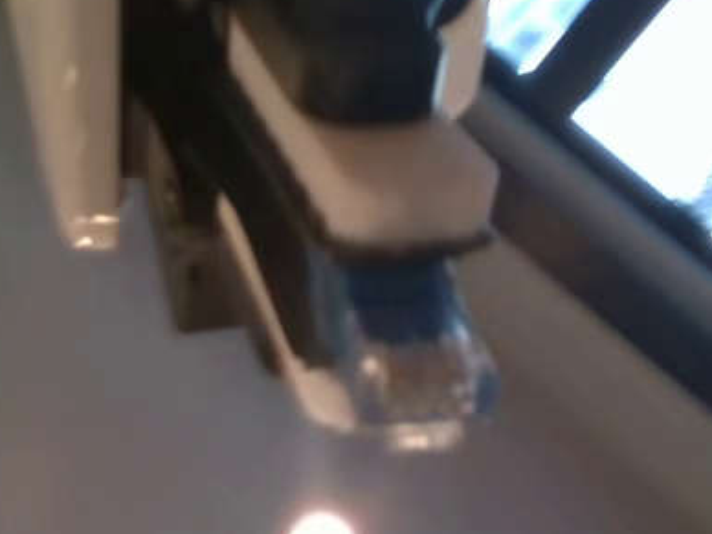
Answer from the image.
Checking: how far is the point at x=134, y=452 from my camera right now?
1.36 m
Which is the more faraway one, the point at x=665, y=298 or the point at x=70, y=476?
the point at x=665, y=298
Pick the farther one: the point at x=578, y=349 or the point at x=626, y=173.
the point at x=626, y=173
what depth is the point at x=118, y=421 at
1.37 m
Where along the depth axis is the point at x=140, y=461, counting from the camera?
1.36 m
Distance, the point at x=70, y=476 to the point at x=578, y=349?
0.88 m
